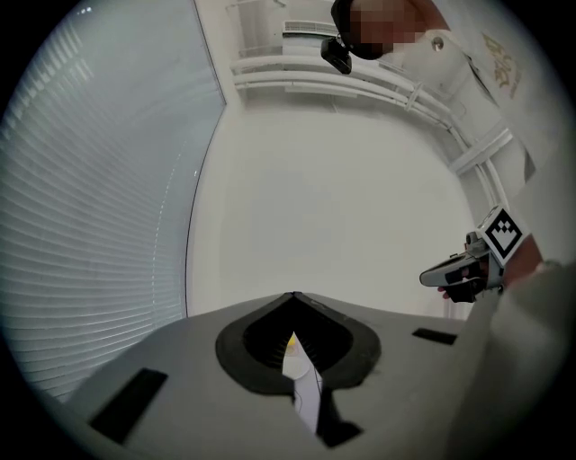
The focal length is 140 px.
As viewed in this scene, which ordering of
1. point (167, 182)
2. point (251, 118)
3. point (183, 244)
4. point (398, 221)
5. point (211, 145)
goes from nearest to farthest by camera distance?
1. point (167, 182)
2. point (183, 244)
3. point (211, 145)
4. point (398, 221)
5. point (251, 118)

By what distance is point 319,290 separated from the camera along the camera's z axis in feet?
2.437

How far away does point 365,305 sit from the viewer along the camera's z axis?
0.712m

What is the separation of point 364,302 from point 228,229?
981mm

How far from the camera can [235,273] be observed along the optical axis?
0.767m

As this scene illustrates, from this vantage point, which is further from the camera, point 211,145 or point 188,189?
point 211,145

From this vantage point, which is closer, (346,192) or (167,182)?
(167,182)

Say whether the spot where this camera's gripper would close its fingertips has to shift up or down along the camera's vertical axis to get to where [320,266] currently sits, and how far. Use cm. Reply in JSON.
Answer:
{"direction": "down", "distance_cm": 16.9}

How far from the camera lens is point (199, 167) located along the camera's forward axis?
2.017 ft

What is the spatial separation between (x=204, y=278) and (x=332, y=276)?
2.327ft

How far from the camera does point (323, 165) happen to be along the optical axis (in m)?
0.956

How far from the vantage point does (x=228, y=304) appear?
720 millimetres

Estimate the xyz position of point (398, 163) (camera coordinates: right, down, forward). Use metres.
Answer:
(1.002, -0.603, 0.984)

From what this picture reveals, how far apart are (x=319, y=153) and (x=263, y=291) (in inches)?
42.54

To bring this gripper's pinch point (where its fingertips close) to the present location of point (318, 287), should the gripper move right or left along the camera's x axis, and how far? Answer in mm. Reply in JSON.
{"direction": "right", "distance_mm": 159}

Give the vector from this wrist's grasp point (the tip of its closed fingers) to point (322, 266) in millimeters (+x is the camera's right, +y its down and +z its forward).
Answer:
(188, 170, 668)

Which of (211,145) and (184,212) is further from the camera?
(211,145)

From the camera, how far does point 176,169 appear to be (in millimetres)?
457

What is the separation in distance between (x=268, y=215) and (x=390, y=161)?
117.6cm

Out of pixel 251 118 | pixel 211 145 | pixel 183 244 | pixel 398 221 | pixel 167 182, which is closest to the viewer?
pixel 167 182

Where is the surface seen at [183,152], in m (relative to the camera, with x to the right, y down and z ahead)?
(-0.490, -0.355, 0.481)

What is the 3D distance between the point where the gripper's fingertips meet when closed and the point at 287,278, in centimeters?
69.4

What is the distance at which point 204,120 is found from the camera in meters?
0.598

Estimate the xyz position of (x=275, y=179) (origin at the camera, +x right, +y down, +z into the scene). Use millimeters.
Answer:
(-97, -354, 924)

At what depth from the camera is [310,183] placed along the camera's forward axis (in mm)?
915

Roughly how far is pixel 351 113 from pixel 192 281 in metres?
2.006

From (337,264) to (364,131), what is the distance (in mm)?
1310
